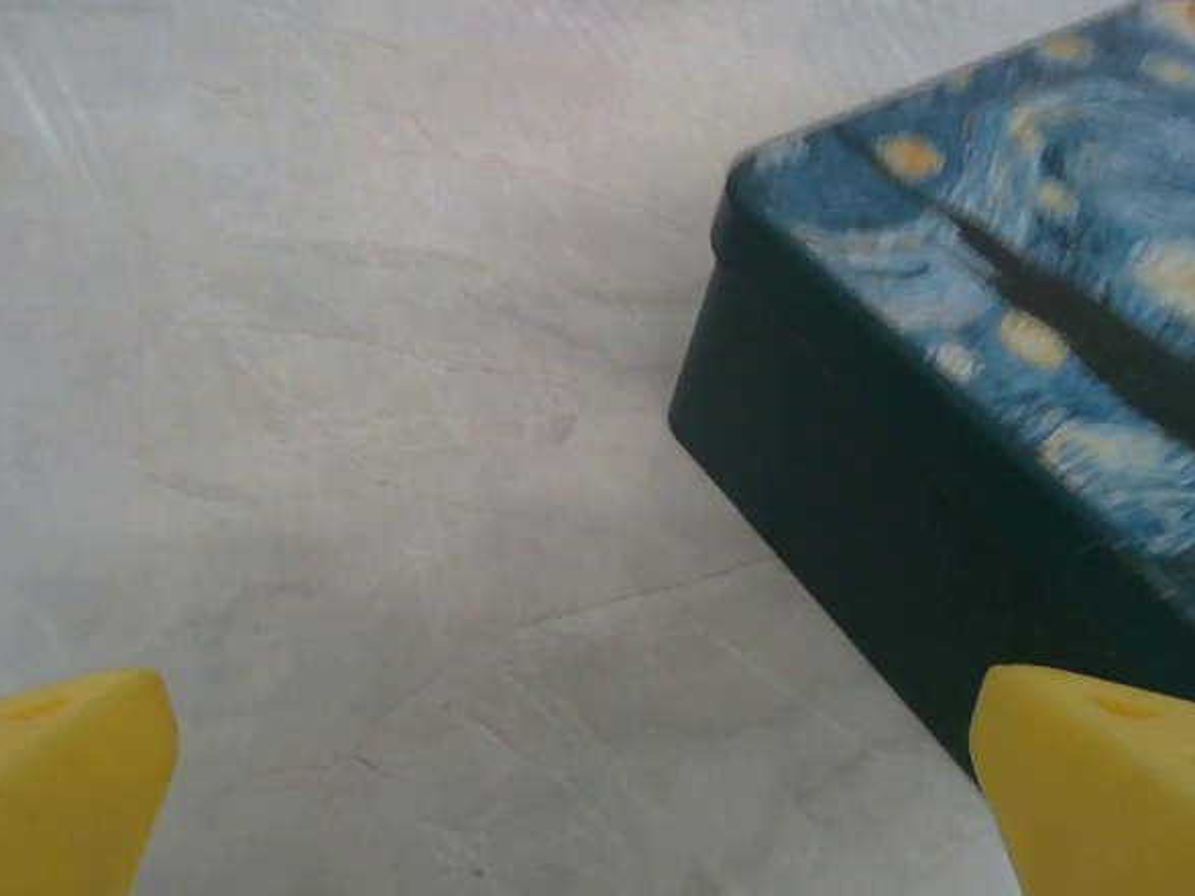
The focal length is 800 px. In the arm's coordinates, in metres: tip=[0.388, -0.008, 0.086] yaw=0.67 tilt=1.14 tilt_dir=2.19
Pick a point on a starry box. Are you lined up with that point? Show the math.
Starry box: pixel (945, 426)
Where the gripper would land if lowered vertically: (533, 838)
Gap right in the picture ≈ 0.059 m
Gap up in the picture ≈ 0.046 m
Picture right, in the arm's axes = (cos(yaw), sin(yaw)) = (cos(0.67), sin(0.67)) = (0.784, 0.621)
Picture up, in the arm's axes = (-sin(yaw), cos(yaw)) = (-0.621, 0.784)
Move = gap right * picture right + gap up * picture up = 0.059 * (0.784, 0.621) + 0.046 * (-0.621, 0.784) = (0.018, 0.073) m
Goal = tip + move = (0.388, -0.008) + (0.018, 0.073) = (0.406, 0.065) m
Distance to move = sqrt(0.018^2 + 0.073^2) = 0.075 m
Lined up (within 0.02 m)? 0.075 >= 0.02, so no
